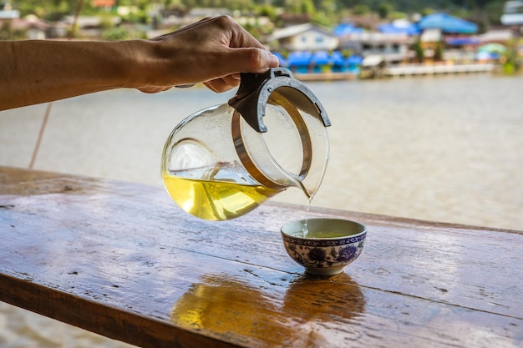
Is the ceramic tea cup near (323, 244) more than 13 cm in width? Nope
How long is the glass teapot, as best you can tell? 15.8 cm
